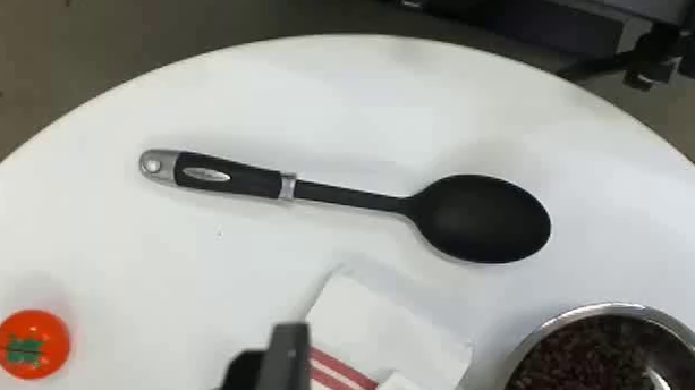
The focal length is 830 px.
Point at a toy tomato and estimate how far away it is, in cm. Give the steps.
Position in the image: (32, 336)
Endpoints: (31, 310), (31, 379)
Size in the image = 379 - 310 = 69 px
Actual size: about 5.8 cm
Depth = focal length * actual size / size in the image = 830 * 5.8 / 69 = 69.8 cm
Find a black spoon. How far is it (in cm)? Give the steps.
Position in the image: (475, 213)
Endpoints: (144, 151), (548, 232)
Size in the image = sqrt((548 - 144)^2 + (232 - 151)^2) = 412 px
Actual size: about 34.4 cm
Depth = focal length * actual size / size in the image = 830 * 34.4 / 412 = 69.3 cm
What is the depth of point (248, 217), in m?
0.709
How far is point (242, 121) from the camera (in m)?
0.698
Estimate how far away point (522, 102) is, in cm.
70.2
